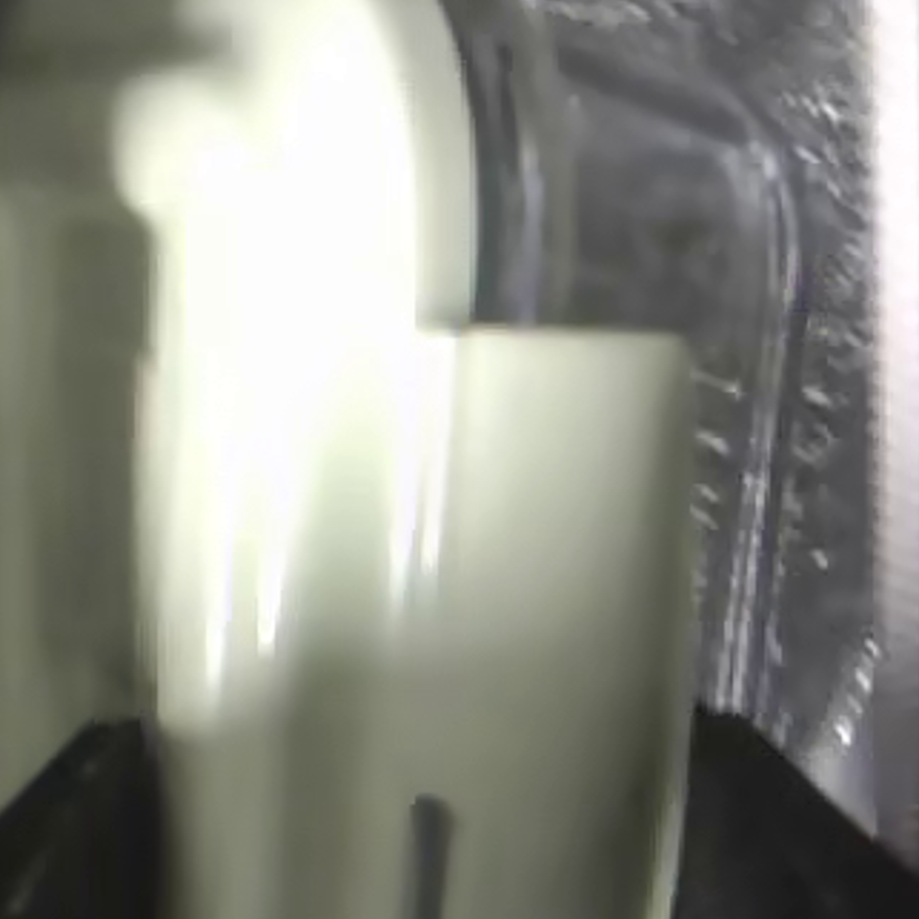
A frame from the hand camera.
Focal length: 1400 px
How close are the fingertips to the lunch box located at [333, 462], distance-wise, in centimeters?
Around 3.9 centimeters.
